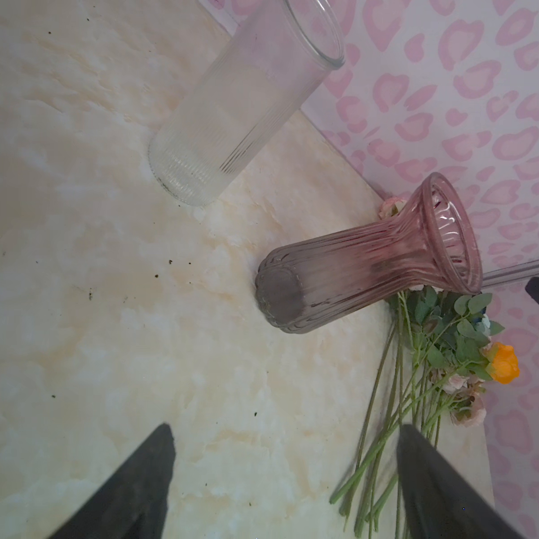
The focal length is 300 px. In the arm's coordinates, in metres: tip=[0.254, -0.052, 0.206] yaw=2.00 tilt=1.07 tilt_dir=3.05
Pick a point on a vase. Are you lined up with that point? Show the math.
Vase: pixel (319, 277)
Going straight down, the gripper lands at: (103, 422)
Offset right in the picture ≈ 0.149 m
Offset up in the picture ≈ 0.121 m
Picture right, in the arm's axes = (cos(yaw), sin(yaw)) = (cos(2.00), sin(2.00)) = (-0.416, 0.909)
Picture up, in the arm's axes = (-sin(yaw), cos(yaw)) = (-0.909, -0.416)
Move = offset right × picture right + offset up × picture up = 0.149 × (-0.416, 0.909) + 0.121 × (-0.909, -0.416) = (-0.172, 0.085) m
Goal = tip + move = (0.254, -0.052) + (-0.172, 0.085) = (0.082, 0.033) m
Length of the move = √((-0.172)² + 0.085²) = 0.192 m
Lined up (within 0.02 m)? 0.192 ≥ 0.02, so no
